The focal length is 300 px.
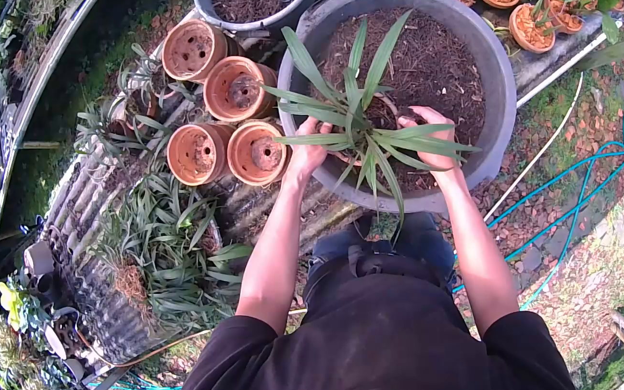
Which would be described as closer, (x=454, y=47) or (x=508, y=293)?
(x=508, y=293)

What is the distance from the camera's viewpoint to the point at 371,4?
595 mm

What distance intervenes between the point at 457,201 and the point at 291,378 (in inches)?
14.07

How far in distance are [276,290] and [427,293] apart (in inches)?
8.92

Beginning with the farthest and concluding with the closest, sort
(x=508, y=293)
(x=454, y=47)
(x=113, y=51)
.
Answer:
(x=113, y=51)
(x=454, y=47)
(x=508, y=293)

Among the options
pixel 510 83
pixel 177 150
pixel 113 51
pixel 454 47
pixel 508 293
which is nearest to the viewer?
pixel 508 293

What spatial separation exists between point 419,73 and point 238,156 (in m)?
0.480

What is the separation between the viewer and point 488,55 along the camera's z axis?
1.750 ft

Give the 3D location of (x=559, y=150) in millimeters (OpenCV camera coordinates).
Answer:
(1258, -231, 1111)

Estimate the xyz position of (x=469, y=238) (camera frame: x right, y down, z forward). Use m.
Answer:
(0.243, 0.068, 0.411)

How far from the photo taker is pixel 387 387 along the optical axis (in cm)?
21.2

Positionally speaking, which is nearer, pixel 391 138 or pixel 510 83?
pixel 391 138

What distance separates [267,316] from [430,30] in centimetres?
70.1

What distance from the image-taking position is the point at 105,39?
142.9 centimetres

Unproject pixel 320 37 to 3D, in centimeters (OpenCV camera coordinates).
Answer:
(1.4, -38.4, 65.0)

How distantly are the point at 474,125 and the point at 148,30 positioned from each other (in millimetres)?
1855

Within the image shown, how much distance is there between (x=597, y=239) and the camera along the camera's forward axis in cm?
111.0

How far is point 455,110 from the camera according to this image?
0.615 metres

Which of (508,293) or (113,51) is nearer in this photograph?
(508,293)

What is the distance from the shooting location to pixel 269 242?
479 mm

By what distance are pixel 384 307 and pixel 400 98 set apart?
47.5 cm

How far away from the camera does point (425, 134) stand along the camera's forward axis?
1.461 feet

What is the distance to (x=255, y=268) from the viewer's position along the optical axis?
0.465m
